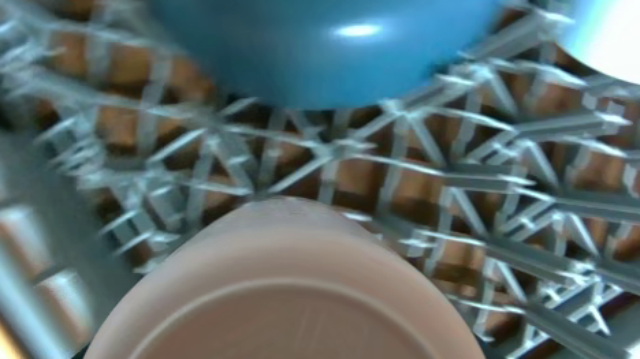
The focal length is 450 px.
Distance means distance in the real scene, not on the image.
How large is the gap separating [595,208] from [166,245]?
24.7cm

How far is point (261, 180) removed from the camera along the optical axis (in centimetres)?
27.2

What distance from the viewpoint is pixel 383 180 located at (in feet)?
0.932

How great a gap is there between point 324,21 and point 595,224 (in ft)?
0.751

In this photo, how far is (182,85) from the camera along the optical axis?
27.0 cm

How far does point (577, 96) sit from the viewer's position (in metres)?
0.289

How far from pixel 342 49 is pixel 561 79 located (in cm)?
16.6

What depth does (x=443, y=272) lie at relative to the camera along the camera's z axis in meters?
0.292

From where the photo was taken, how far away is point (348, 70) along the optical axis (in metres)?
0.195

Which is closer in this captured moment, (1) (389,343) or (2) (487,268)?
(1) (389,343)

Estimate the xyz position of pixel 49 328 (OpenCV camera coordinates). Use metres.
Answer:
(-0.117, 0.064, 0.181)

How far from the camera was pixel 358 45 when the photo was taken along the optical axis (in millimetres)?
188

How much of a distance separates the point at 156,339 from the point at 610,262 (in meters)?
0.308

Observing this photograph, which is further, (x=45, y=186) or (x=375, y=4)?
(x=45, y=186)

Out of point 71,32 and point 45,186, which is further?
point 71,32

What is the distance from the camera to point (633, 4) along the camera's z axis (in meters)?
0.212

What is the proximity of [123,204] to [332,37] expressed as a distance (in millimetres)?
164

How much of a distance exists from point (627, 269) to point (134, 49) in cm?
32.6

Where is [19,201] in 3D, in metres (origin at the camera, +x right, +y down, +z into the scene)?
(-0.150, 0.011, 0.210)

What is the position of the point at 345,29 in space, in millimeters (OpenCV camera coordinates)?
(10, -61, 184)

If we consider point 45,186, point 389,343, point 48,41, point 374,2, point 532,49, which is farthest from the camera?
point 532,49

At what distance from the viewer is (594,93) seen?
0.941 ft

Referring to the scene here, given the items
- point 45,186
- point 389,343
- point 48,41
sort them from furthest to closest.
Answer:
point 48,41 → point 45,186 → point 389,343
